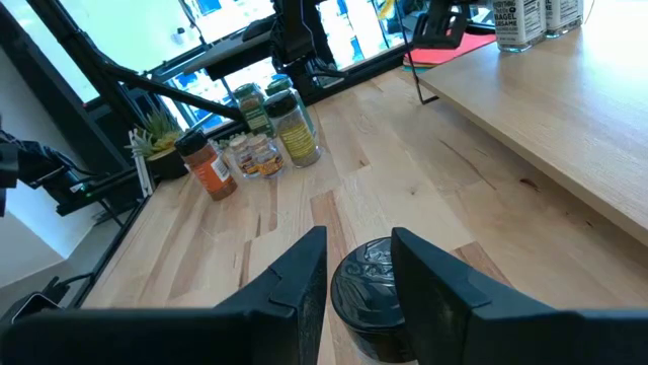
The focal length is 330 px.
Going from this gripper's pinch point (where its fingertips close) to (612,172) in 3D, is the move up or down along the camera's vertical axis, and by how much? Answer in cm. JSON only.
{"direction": "up", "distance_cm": 2.6}

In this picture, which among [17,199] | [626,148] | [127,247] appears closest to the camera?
[626,148]

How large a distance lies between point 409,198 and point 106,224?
3627 mm

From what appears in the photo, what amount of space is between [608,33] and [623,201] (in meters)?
0.278

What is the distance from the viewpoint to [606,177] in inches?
8.09

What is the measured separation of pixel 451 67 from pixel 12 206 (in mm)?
3421

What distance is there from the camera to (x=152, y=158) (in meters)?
0.627

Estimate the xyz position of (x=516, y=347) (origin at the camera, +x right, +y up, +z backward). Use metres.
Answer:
(0.026, -0.023, -0.045)

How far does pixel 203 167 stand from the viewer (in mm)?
473

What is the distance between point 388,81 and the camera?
64.7 cm

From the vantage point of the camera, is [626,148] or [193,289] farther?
[193,289]

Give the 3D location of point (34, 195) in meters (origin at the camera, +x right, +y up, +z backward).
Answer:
(-2.558, -0.086, -2.803)

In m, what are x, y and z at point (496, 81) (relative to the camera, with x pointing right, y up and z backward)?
(0.188, 0.117, -0.369)

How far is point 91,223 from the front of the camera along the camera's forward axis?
330.0 cm

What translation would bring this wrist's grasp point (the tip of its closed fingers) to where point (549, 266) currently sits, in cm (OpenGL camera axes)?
(13.8, -3.6, -11.2)

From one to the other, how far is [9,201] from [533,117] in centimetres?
353.7

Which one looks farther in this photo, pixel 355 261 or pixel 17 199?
pixel 17 199

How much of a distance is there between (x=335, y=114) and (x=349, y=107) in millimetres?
29

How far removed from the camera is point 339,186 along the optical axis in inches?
15.93

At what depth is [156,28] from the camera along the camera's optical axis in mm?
3058

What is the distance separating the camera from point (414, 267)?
82 millimetres

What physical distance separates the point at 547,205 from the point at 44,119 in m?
3.237

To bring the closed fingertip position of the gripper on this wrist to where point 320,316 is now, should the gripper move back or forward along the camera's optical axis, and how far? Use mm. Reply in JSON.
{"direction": "back", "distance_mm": 22}

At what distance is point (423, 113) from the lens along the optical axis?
47.6 cm

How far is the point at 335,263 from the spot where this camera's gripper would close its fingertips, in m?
0.199

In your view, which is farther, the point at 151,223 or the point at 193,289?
the point at 151,223

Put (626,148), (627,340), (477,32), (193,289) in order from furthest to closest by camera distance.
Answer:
(477,32)
(193,289)
(626,148)
(627,340)
